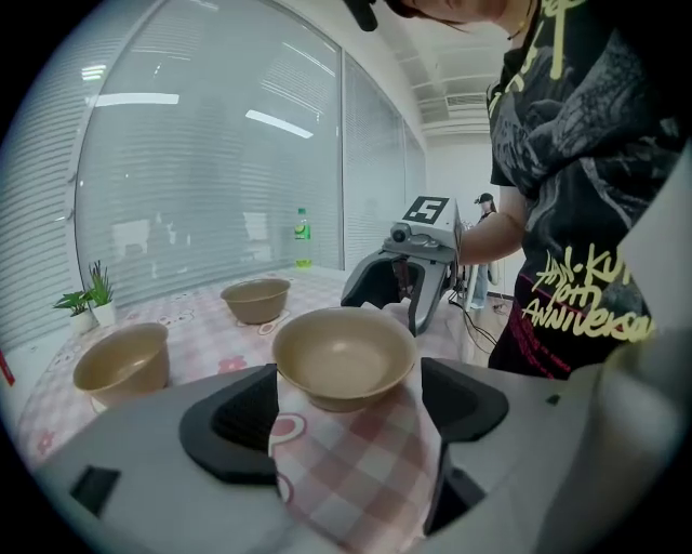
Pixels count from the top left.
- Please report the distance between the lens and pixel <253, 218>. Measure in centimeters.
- 53.3 cm.
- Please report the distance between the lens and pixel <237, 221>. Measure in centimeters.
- 49.0 cm.
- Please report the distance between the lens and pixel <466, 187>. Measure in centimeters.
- 215.4 cm.
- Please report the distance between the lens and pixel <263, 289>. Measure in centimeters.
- 29.6 cm.
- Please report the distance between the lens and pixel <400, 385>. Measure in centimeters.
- 13.8 cm.
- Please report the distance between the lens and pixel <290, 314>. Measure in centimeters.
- 27.7 cm.
